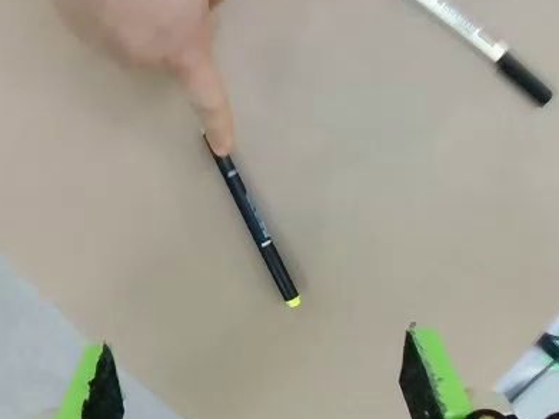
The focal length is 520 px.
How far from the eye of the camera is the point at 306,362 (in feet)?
1.191

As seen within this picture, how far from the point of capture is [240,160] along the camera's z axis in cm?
34.4

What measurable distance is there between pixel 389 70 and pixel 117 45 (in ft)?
0.632

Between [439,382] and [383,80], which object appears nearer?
[439,382]

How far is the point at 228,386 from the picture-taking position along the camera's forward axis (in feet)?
1.192

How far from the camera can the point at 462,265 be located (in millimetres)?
358

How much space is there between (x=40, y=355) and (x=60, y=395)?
0.126m

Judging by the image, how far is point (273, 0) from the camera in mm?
332

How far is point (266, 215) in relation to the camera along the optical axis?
0.349 metres

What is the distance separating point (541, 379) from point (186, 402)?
1.300 feet

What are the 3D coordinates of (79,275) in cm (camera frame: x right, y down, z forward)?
(-14.3, 4.8, 34.9)

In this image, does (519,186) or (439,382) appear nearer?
(439,382)

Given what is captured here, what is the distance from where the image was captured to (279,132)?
1.123 feet

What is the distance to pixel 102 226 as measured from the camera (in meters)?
0.345

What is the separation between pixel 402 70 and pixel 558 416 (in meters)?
0.284

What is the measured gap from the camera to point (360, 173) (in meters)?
0.348

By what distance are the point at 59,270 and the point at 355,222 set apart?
0.213 meters

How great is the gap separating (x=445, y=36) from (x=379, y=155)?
0.321 ft

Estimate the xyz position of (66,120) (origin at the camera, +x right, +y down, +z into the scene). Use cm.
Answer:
(-14.8, -6.1, 33.6)

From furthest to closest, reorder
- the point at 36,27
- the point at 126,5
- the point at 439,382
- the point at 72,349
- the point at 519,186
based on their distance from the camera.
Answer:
the point at 72,349 → the point at 519,186 → the point at 36,27 → the point at 126,5 → the point at 439,382

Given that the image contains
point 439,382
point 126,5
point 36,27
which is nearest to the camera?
point 439,382

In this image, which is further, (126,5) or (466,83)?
(466,83)

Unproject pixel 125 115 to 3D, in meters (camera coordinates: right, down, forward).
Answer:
(-0.105, -0.064, 0.337)
